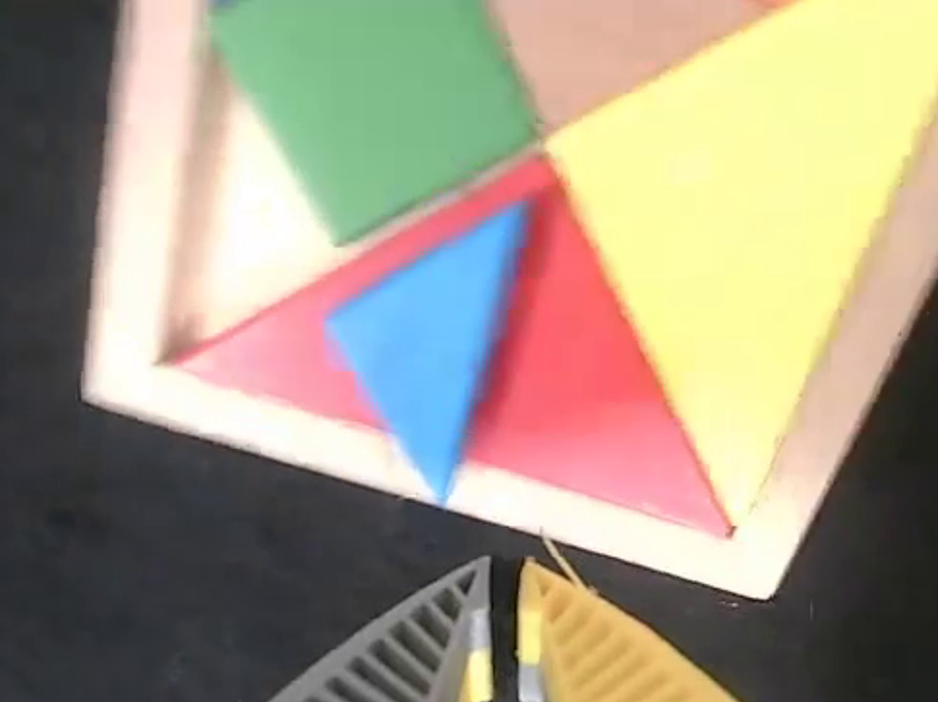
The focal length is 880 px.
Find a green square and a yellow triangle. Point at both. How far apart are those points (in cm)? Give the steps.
Green square: at (368, 99), depth ≈ 12.5 cm
Yellow triangle: at (764, 233), depth ≈ 12.9 cm
Difference in the image plane ≈ 6.0 cm
Depth difference = 12.9 - 12.5 = 0.4 cm
Straight-line distance = sqrt(difference in the image plane^2 + depth difference^2) = sqrt(6.0^2 + 0.4^2) = 6.0 cm
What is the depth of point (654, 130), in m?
0.12
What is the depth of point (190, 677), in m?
0.18
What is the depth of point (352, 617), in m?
0.17
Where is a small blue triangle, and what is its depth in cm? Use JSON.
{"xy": [426, 349], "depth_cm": 13.0}
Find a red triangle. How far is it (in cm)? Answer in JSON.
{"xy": [571, 414], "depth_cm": 14.1}
